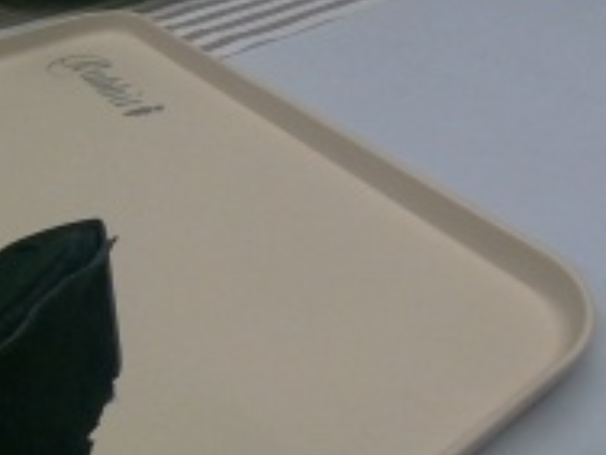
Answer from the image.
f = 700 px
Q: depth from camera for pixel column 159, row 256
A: approx. 27.3 cm
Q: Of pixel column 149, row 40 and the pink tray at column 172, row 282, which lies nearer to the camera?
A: the pink tray at column 172, row 282
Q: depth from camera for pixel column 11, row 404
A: approx. 6.7 cm
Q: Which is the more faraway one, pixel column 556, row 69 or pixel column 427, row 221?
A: pixel column 556, row 69
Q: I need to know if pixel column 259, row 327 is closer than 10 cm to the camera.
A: no
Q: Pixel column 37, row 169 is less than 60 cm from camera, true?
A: yes
